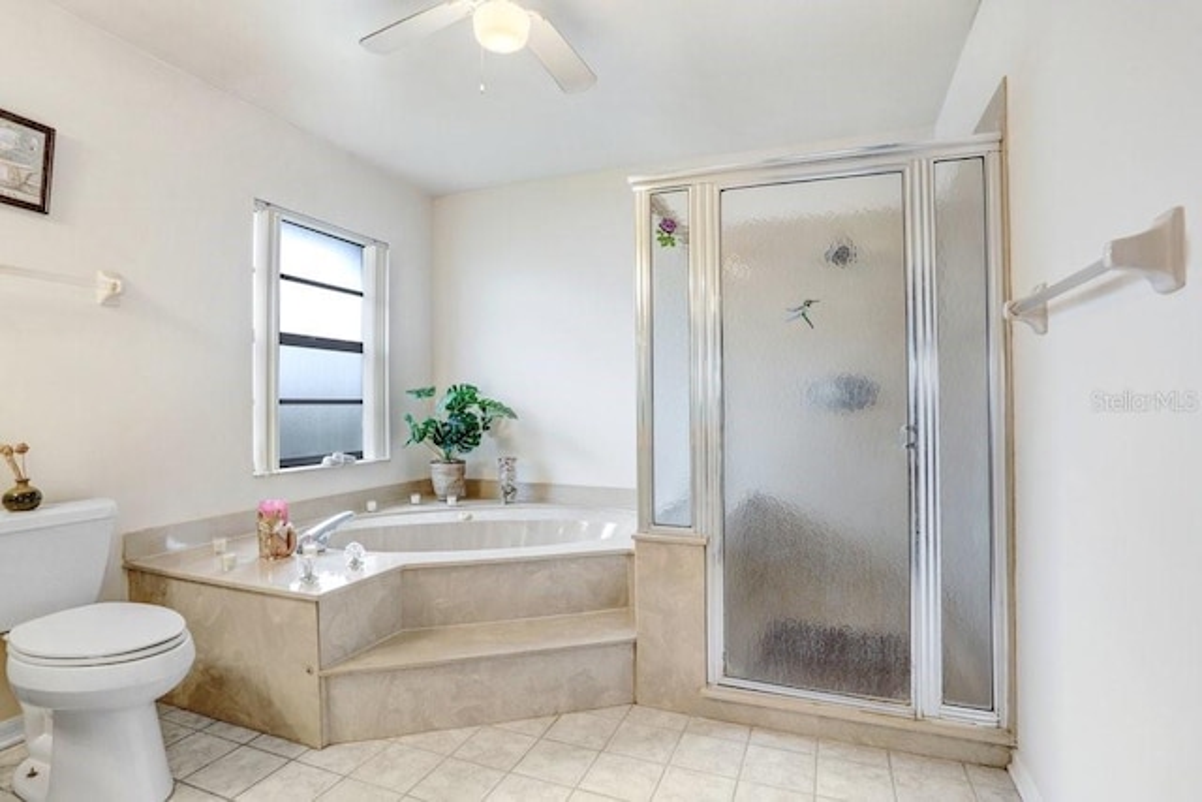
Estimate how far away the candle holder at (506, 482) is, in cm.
355.1
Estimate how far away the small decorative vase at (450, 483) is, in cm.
360.0
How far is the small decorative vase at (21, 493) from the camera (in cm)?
184.5
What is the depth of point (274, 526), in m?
2.40
